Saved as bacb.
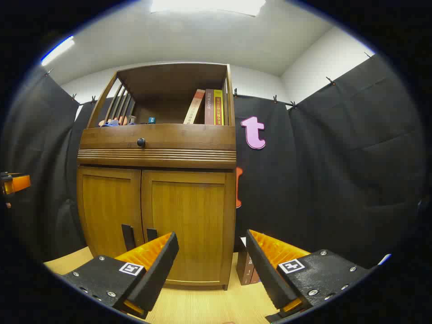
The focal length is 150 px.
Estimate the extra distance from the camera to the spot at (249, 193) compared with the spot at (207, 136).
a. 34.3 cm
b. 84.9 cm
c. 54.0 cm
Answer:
c. 54.0 cm
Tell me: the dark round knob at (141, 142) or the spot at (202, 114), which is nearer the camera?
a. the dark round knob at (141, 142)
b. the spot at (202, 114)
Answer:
a. the dark round knob at (141, 142)
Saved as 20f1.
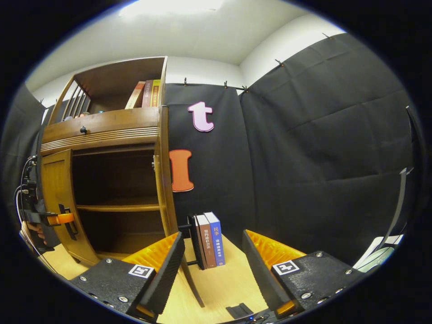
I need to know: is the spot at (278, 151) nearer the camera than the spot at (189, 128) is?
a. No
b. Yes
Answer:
b. Yes
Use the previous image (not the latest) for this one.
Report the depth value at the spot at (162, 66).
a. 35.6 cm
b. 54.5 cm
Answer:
b. 54.5 cm
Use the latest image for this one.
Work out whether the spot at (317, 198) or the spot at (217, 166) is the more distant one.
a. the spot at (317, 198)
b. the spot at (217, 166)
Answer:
b. the spot at (217, 166)
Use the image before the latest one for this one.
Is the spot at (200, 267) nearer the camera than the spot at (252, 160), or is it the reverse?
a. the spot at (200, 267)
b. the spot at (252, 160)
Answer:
a. the spot at (200, 267)
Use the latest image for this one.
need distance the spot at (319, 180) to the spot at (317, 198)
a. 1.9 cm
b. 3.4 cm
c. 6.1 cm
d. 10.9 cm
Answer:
d. 10.9 cm
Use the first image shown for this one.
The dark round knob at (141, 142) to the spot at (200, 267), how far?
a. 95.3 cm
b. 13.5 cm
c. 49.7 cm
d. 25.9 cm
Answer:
c. 49.7 cm
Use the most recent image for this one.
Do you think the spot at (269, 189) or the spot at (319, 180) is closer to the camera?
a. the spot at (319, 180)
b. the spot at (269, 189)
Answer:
a. the spot at (319, 180)
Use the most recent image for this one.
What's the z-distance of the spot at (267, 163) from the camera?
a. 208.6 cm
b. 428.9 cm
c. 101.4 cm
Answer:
c. 101.4 cm
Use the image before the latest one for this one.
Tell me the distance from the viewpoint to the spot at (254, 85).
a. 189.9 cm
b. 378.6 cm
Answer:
a. 189.9 cm
